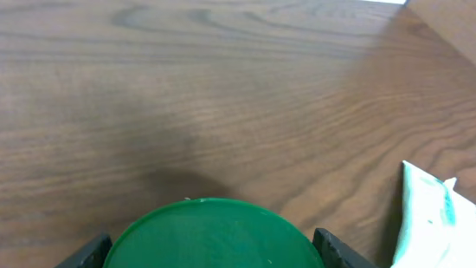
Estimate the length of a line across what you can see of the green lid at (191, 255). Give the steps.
Physical span ≈ 5.8 cm
Opposite edges: (108, 255), (318, 255)
Span in the image = 318 − 108 = 210 px
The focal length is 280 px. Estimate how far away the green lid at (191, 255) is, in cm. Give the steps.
Depth = focal length × physical span ÷ span in the image = 280 × 5.8 ÷ 210 = 7.7 cm
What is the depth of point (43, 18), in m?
0.258
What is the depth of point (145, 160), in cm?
19.8
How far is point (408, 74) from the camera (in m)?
0.379
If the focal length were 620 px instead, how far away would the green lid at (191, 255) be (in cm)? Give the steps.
Depth = focal length × physical span ÷ span in the image = 620 × 5.8 ÷ 210 = 17.1 cm
